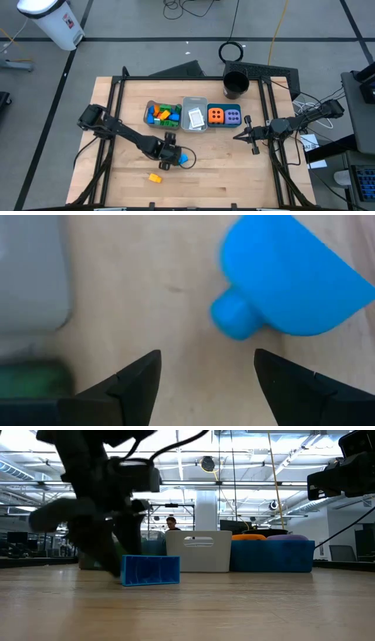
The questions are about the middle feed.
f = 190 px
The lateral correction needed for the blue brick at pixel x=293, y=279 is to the right.
